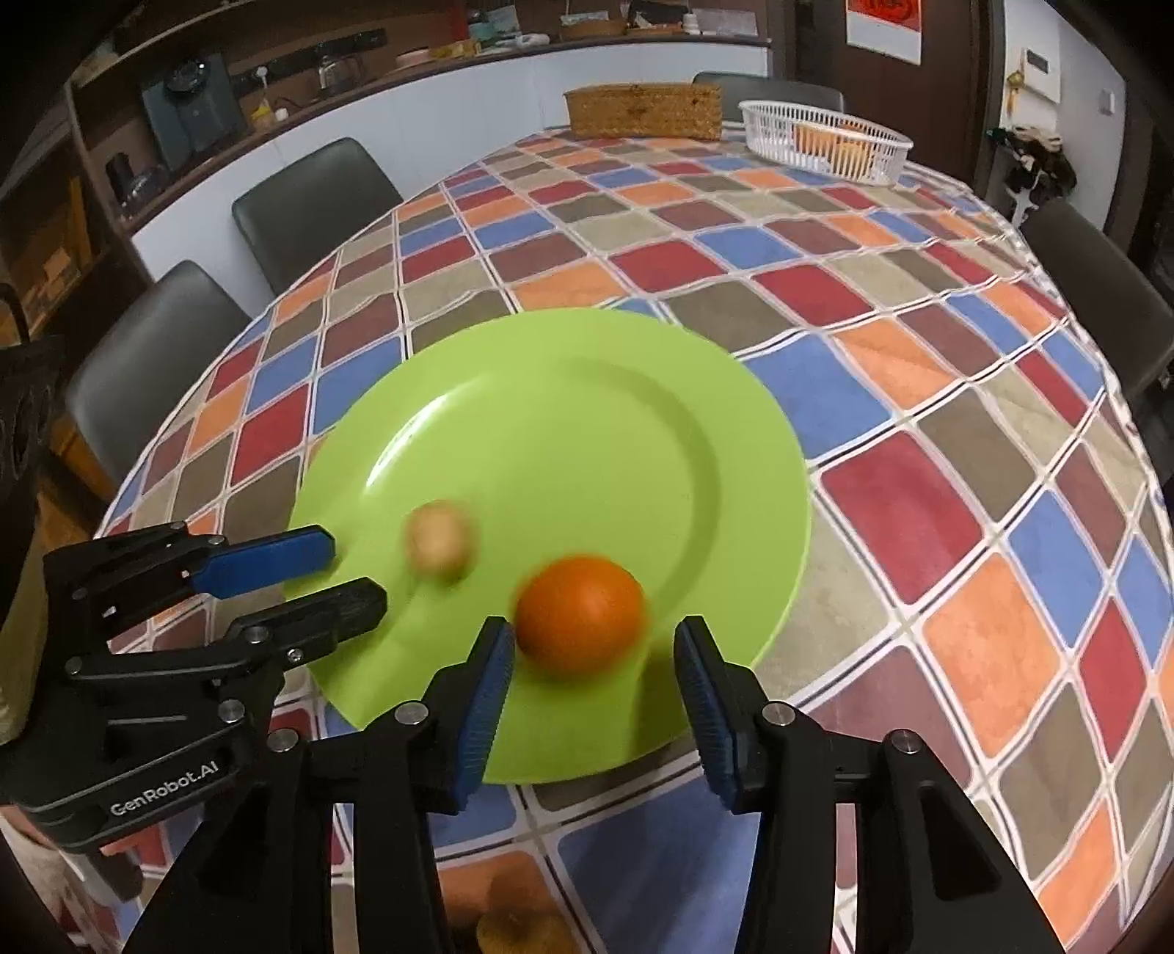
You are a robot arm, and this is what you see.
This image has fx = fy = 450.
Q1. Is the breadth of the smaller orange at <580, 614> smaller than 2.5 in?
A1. yes

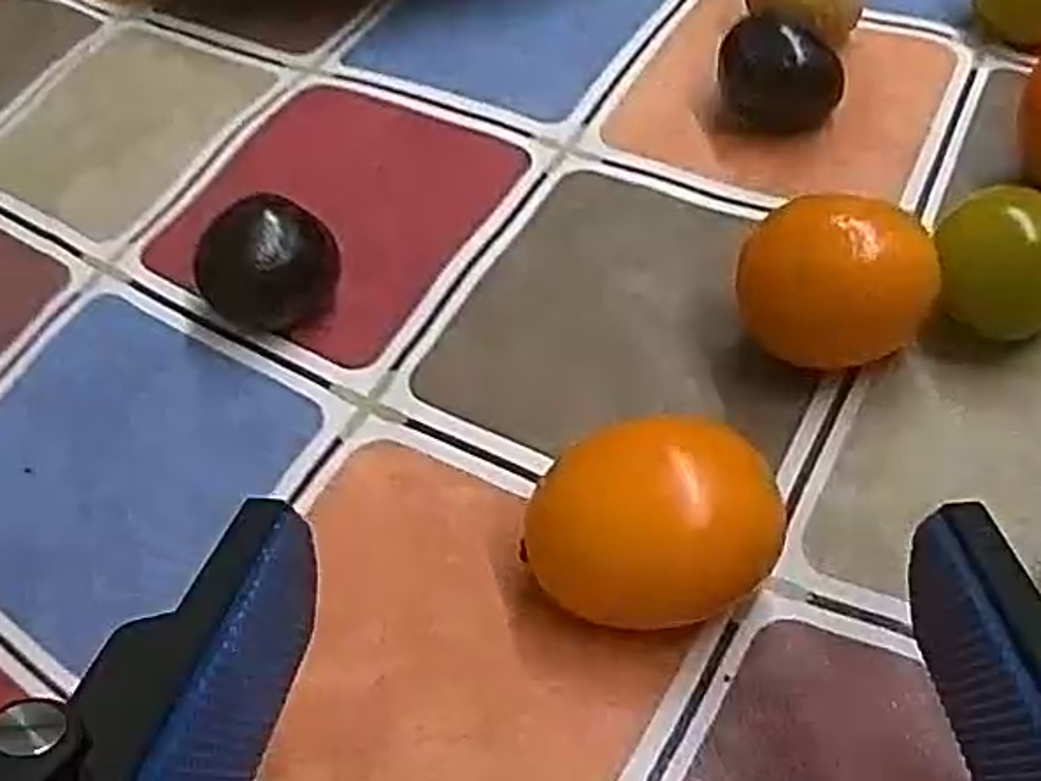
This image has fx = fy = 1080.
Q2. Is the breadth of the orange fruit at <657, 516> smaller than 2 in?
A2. yes

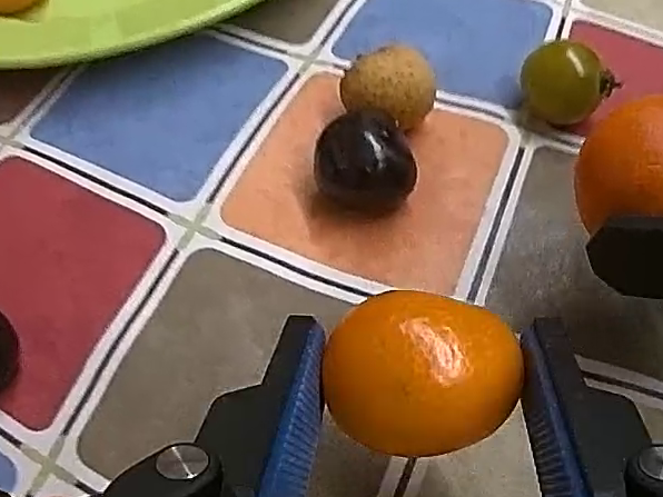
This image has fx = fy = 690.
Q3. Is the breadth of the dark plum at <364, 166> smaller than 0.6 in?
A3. no

